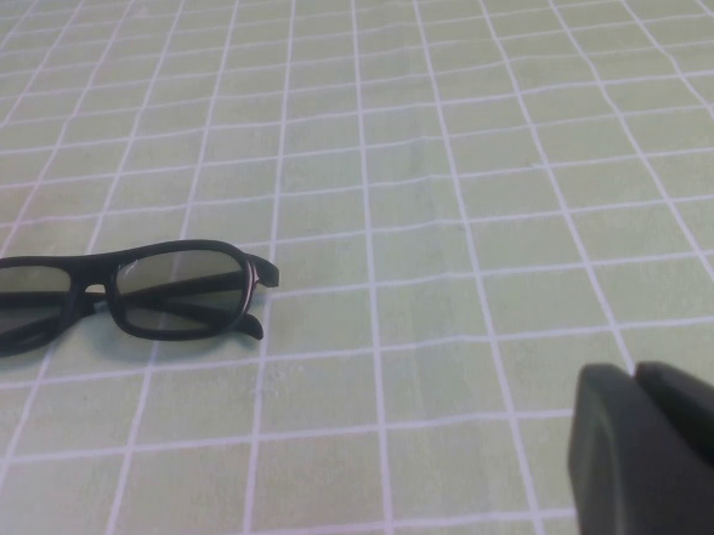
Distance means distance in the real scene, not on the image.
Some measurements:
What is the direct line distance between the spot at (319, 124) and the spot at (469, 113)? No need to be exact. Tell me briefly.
0.09 m
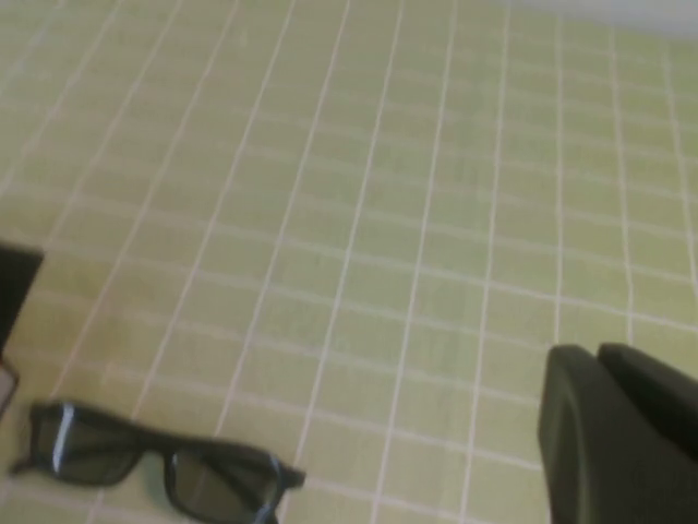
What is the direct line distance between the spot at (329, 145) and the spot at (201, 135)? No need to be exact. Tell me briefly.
0.10 m
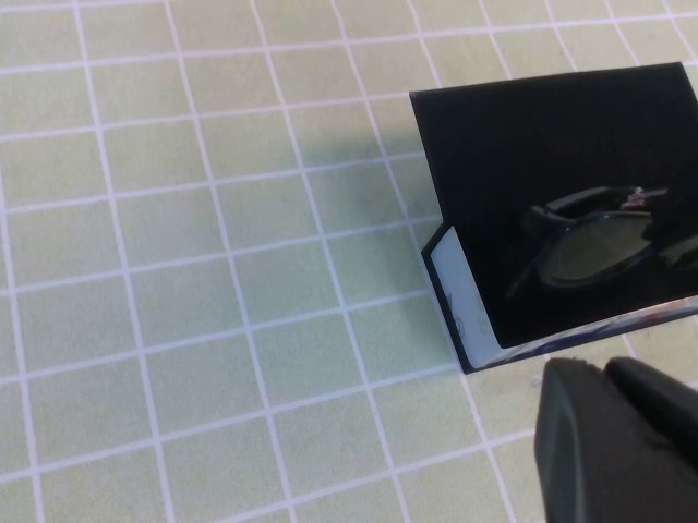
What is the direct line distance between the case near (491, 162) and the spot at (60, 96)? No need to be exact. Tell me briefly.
0.22 m
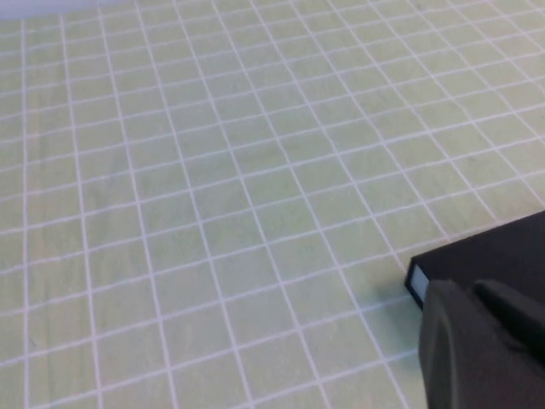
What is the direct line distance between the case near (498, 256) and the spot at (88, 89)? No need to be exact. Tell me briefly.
0.45 m
